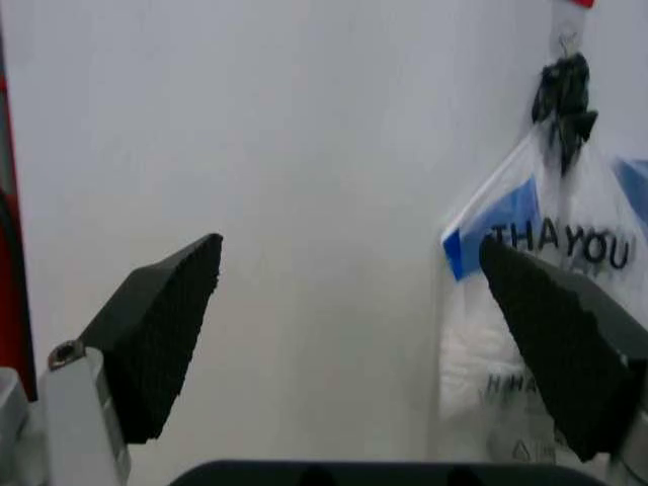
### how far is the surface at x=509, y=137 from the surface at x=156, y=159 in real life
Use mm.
509

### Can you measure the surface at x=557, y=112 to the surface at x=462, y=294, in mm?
210

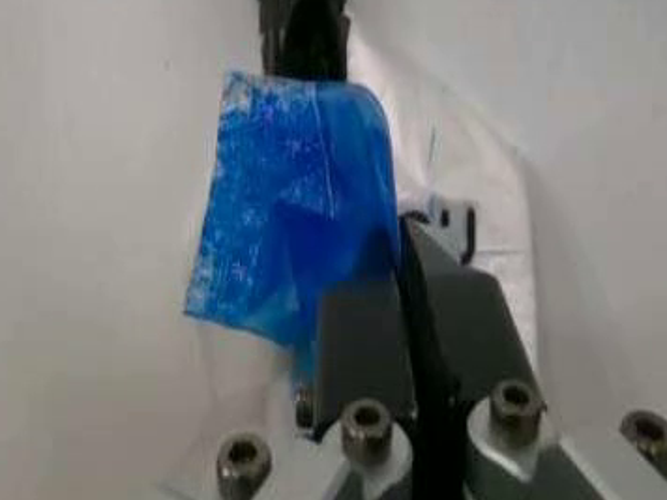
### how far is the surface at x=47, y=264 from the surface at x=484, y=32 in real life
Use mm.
411

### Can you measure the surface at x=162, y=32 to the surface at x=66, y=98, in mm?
102

